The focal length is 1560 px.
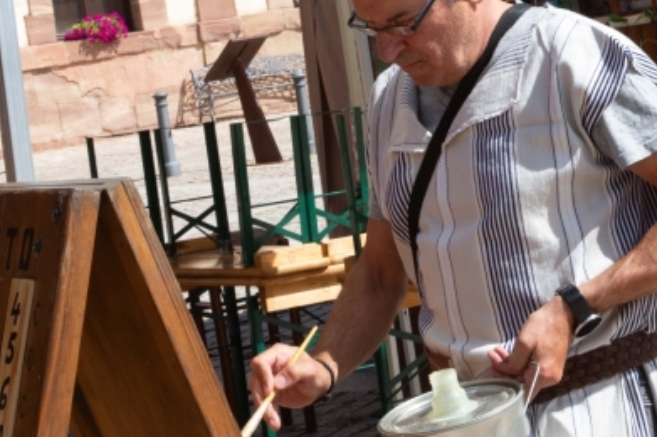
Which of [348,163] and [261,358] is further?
[348,163]

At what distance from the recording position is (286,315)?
7688 millimetres

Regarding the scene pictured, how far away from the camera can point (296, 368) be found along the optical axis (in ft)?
7.21

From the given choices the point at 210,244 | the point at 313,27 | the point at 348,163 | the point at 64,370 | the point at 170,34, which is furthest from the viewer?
the point at 170,34

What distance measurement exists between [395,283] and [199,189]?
11981 mm

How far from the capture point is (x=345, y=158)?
4704mm

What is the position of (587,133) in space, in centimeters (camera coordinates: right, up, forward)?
(34, 11, 208)

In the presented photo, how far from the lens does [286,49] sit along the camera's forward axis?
847 inches

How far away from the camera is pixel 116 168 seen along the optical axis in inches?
629

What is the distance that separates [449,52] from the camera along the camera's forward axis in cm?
213

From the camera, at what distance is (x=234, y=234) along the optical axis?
6.27m

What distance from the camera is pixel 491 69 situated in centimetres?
213

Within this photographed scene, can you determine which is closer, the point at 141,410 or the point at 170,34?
the point at 141,410

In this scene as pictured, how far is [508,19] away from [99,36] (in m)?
18.4

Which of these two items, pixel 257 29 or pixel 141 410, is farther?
pixel 257 29

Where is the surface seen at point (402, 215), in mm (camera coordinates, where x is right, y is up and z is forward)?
(107, 4, 2269)

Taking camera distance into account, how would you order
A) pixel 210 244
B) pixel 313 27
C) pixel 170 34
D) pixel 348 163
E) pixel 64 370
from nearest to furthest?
pixel 64 370 → pixel 348 163 → pixel 210 244 → pixel 313 27 → pixel 170 34

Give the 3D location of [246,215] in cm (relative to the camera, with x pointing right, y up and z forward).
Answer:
(-25, 1, 476)

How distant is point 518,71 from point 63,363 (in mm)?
724

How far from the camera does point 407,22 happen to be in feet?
6.84

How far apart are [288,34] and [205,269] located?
55.5ft

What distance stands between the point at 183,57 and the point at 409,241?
18817 millimetres

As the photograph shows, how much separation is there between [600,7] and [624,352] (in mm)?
4810
